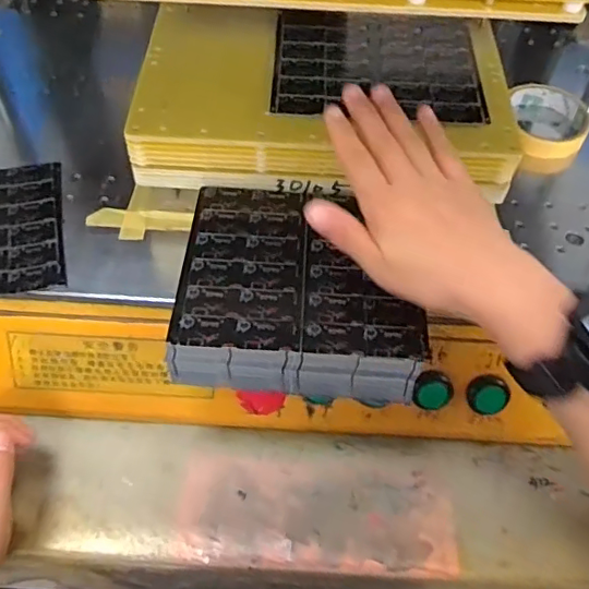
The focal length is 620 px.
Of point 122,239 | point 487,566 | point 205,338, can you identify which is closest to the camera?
point 205,338

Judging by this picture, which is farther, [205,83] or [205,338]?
[205,83]

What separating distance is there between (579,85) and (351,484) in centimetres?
53.1

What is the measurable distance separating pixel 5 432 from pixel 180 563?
15.1 centimetres

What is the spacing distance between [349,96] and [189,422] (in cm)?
27.5

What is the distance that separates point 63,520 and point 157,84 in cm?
33.5

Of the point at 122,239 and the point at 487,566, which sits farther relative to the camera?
the point at 122,239

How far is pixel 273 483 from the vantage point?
0.472 metres

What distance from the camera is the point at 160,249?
500mm

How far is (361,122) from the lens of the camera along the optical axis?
0.403m

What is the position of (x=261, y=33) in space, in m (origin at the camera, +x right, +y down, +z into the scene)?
(-0.028, -0.219, 0.516)

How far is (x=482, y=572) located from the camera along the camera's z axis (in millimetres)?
441

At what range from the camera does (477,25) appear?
1.750ft

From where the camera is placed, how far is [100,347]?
0.463 metres

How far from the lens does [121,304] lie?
18.29 inches

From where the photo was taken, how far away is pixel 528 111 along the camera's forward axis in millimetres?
620

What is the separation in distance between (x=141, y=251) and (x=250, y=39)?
0.651ft

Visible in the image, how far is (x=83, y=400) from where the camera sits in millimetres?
482

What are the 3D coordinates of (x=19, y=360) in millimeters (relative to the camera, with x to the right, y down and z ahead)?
(-208, 50, 465)

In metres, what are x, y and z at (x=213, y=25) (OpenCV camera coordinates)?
(-0.069, -0.228, 0.522)

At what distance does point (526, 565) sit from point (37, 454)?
37.3 centimetres

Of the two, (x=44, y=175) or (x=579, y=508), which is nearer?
(x=579, y=508)

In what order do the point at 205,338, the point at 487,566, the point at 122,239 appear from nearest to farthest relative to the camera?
the point at 205,338 → the point at 487,566 → the point at 122,239
